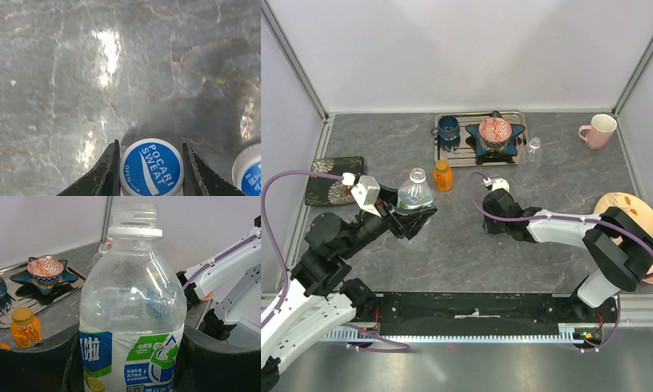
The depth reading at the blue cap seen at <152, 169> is 12.4 cm.
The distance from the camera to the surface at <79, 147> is 16.4 cm.
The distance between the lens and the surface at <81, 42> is 15.5 cm.
